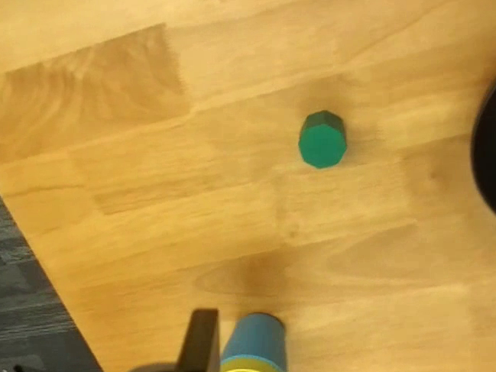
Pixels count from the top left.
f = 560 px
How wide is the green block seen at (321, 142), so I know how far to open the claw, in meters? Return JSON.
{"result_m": 0.039}

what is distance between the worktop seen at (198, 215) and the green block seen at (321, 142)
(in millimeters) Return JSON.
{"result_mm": 161}

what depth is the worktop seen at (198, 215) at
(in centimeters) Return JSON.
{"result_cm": 56.3}

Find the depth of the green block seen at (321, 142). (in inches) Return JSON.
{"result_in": 18.1}

